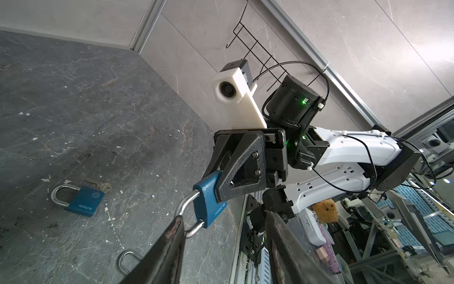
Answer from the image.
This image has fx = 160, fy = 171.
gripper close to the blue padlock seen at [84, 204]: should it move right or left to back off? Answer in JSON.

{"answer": "right"}

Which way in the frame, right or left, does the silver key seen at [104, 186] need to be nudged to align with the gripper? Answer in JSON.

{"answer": "right"}

